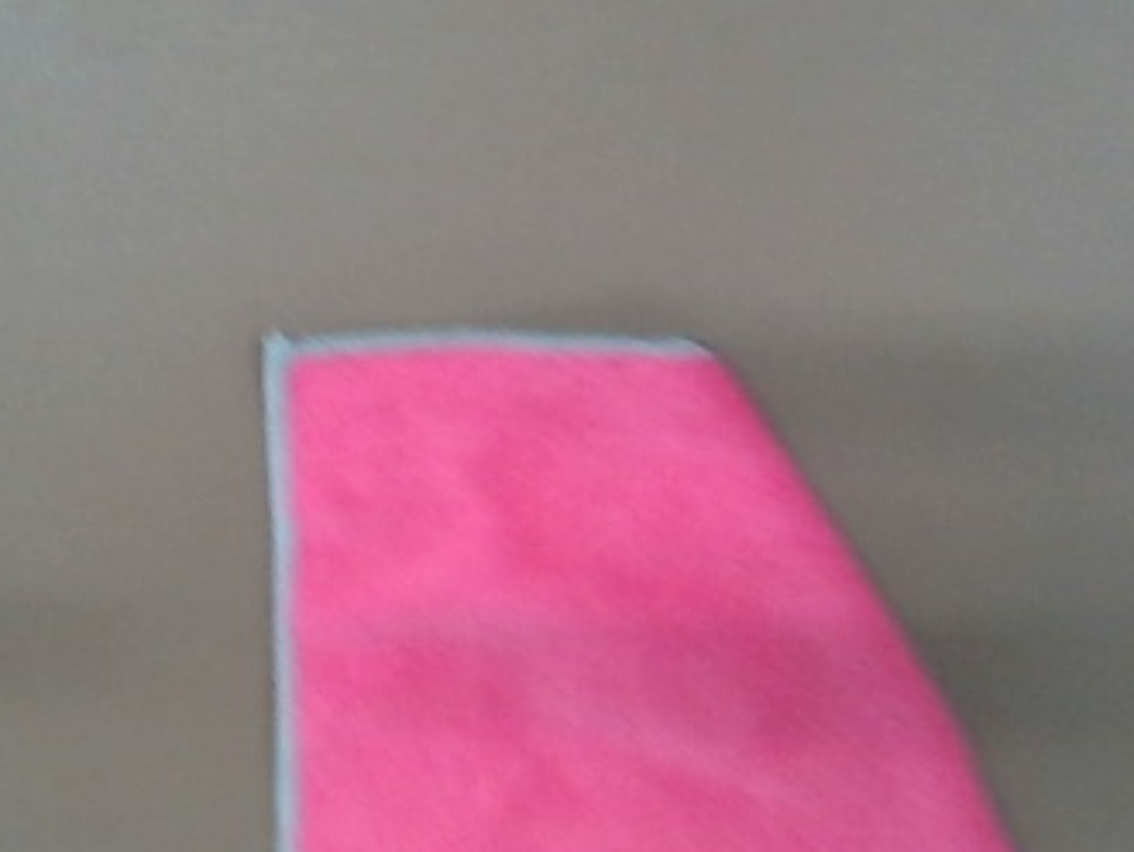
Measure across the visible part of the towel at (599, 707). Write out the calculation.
True size ≈ 19.7 cm
Edge pixels: (276, 715), (943, 700)
Size in pixels = sqrt((943 - 276)^2 + (715 - 700)^2) = 667 px
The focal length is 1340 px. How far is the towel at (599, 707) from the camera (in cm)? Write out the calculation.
Depth = focal length * true size / size in pixels = 1340 * 19.7 / 667 = 39.6 cm
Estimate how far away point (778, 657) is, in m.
0.39
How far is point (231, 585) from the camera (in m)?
0.38
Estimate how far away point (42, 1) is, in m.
0.34
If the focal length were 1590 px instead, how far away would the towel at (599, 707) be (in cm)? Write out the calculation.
Depth = focal length * true size / size in pixels = 1590 * 19.7 / 667 = 47.0 cm
